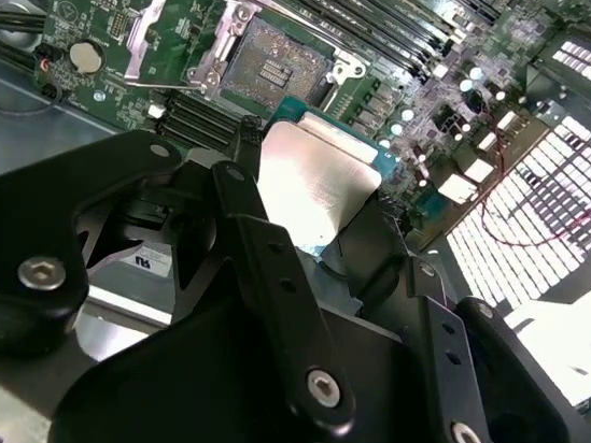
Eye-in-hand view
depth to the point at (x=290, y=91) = 28.6 centimeters
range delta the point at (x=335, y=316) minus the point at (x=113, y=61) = -18.5 centimeters
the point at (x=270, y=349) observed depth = 6.4 centimeters
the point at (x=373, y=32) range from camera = 26.5 centimeters
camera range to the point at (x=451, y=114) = 29.9 centimeters
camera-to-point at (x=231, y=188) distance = 10.1 centimeters
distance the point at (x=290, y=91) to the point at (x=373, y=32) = 6.4 centimeters
